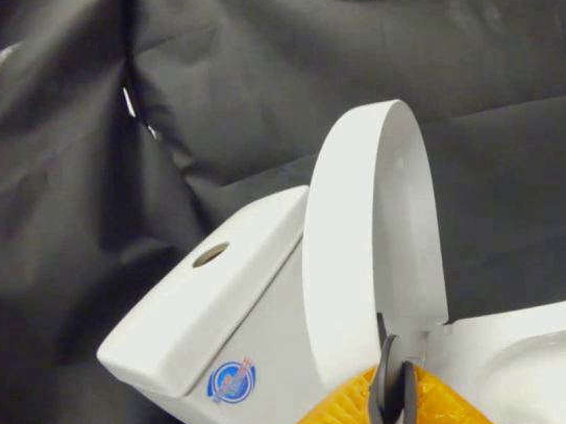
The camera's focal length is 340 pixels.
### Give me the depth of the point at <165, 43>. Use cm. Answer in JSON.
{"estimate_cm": 59.6}

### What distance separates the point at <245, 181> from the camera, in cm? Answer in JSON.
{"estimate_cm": 67.4}

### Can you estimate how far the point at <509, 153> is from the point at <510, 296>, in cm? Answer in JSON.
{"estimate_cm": 42.7}

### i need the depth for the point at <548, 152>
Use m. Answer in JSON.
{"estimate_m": 0.537}

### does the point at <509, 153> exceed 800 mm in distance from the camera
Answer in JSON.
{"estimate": false}

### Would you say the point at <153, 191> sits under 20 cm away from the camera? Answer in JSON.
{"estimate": false}

